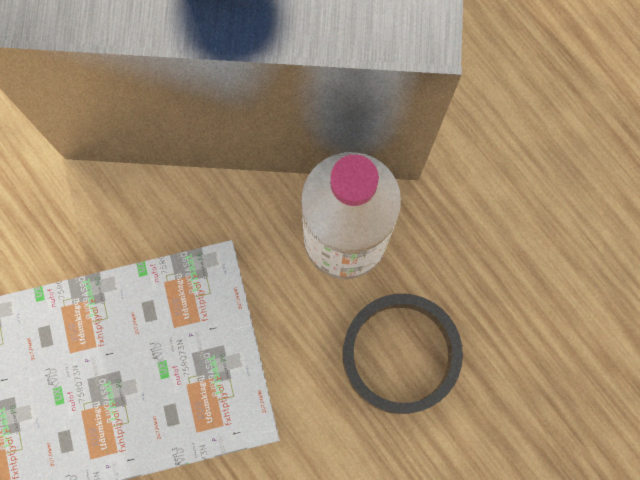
Input: Which one is more in the foreground, the bottle at (349,214) or the surface at (407,298)?
Output: The bottle at (349,214)
Input: Distance from the surface at (85,87) to the bottle at (349,214)? In m, please. A rough figure will do.
Output: 0.19 meters
Input: Which would the camera see as farther away: the surface at (245,316) or the surface at (85,87)?
Output: The surface at (245,316)
Input: Give the depth of the surface at (192,57) relative to the camera. In m, please. A rough figure will do.
Output: 0.55 meters
Input: i need the depth for the surface at (236,279)
In m, please. A rough figure will do.
Output: 0.74 meters
